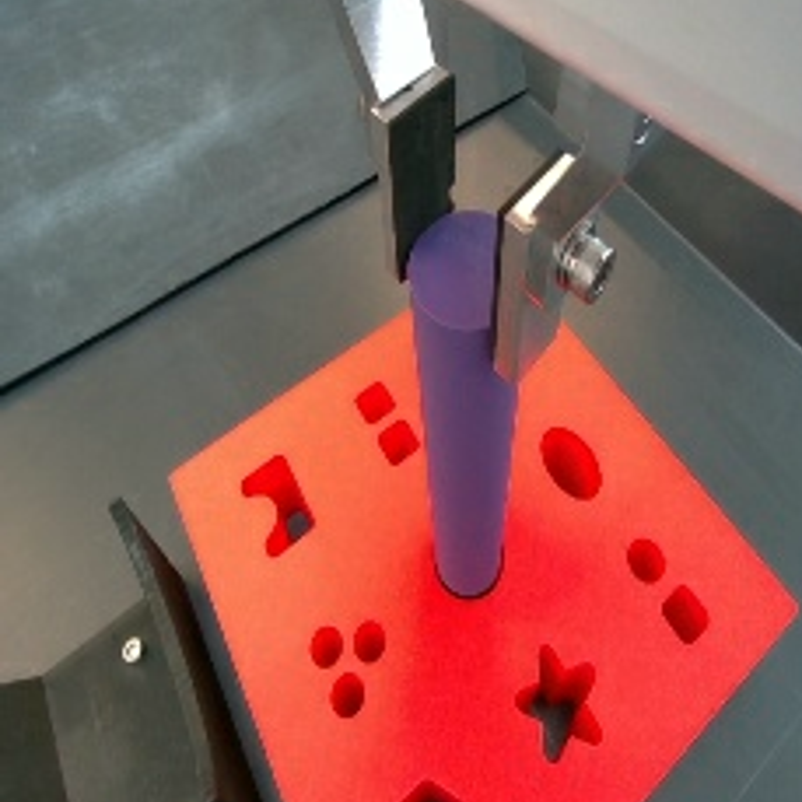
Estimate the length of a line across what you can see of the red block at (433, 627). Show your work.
Physical span ≈ 22.6 cm
Endpoints: (266, 747), (674, 456)
Span in the image = √((674 - 266)² + (747 - 456)²) = 501 px
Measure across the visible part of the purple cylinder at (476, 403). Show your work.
Physical span ≈ 2.8 cm
Endpoints: (425, 408), (515, 400)
Span in the image = √((515 - 425)² + (408 - 400)²) = 90 px
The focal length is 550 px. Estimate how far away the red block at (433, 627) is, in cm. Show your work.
Depth = focal length × physical span / span in the image = 550 × 22.6 / 501 = 24.8 cm
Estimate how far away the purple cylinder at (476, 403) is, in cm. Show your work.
Depth = focal length × physical span / span in the image = 550 × 2.8 / 90 = 17.1 cm
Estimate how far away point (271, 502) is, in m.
0.284
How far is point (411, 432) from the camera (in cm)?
30.5
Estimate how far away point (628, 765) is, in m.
0.227
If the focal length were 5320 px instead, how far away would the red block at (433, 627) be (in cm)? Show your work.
Depth = focal length × physical span / span in the image = 5320 × 22.6 / 501 = 240.0 cm
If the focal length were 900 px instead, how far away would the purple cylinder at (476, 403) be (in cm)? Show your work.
Depth = focal length × physical span / span in the image = 900 × 2.8 / 90 = 28.0 cm
